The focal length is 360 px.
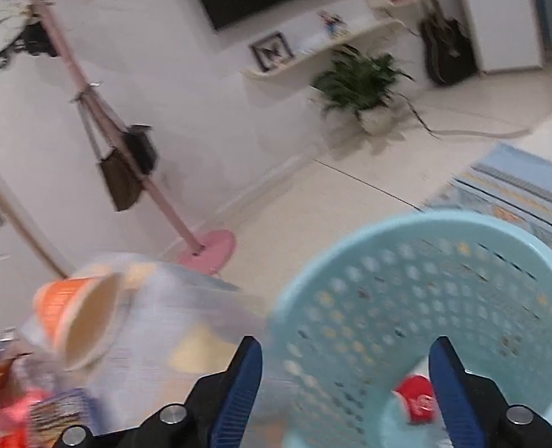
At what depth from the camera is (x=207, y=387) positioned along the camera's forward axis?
0.292 feet

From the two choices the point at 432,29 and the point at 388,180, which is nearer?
the point at 388,180

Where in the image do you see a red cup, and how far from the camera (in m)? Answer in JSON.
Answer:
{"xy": [415, 399], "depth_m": 0.384}

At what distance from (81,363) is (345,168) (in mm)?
1658

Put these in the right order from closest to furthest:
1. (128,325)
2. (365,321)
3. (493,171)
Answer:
(128,325) < (365,321) < (493,171)

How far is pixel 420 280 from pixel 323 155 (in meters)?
1.710

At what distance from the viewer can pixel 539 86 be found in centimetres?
162.4

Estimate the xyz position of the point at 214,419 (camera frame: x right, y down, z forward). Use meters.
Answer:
(-0.017, 0.046, 0.076)

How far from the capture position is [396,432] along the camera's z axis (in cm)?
38.7

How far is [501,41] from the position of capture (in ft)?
5.796

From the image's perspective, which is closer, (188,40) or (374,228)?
(374,228)

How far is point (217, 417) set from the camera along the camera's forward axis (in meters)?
0.076

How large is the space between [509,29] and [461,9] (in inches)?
16.26

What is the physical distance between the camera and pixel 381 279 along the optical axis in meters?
0.368

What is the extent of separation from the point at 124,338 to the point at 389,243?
26.7 cm

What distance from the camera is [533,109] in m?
1.469

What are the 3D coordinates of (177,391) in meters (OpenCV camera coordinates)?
(-0.066, 0.101, 0.200)

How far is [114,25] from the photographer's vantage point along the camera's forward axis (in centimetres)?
137.8
